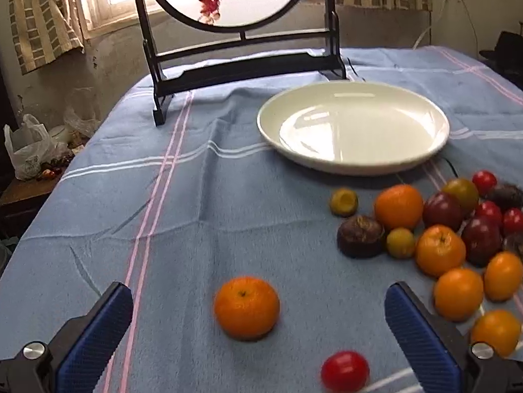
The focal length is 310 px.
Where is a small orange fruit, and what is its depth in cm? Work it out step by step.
Pixel: (246, 303)
Edge pixels: (214, 308), (279, 308)
Size in the image = 279 − 214 = 65 px
Actual size ≈ 4.4 cm
Depth = focal length × actual size / size in the image = 310 × 4.4 / 65 = 21.0 cm
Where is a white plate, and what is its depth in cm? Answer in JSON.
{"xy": [342, 128], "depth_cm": 40.7}
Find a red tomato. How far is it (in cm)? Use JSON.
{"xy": [344, 372], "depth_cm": 15.2}
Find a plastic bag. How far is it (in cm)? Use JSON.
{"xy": [31, 146], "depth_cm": 95.1}
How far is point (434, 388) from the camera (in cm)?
6.6
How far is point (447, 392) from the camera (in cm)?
6.0
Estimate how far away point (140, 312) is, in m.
0.226
